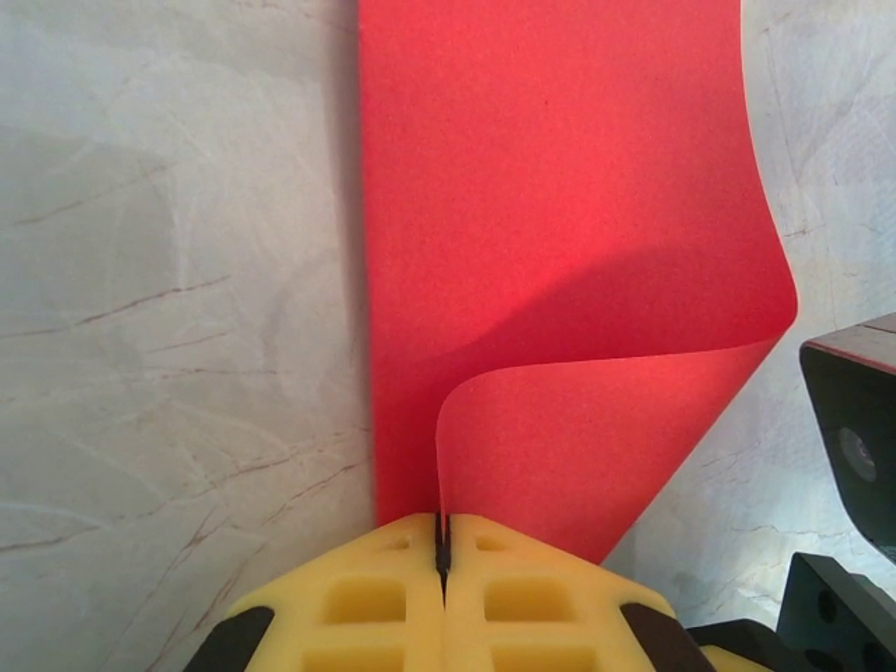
Question: In the wrist view, how should the gripper be shifted to sit in line with the red paper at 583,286, in cm?
Answer: Correction is 2.7 cm to the right and 3.5 cm up.

Question: In the wrist view, how should the gripper be shifted to sit in line with the marble at 185,423, in cm?
Answer: Correction is 3.3 cm to the left and 3.2 cm up.

Question: Robot self-check: advance 1 cm in gripper direction; still short of the red paper? Write 1 for yes and 0 for no.
Answer: 1

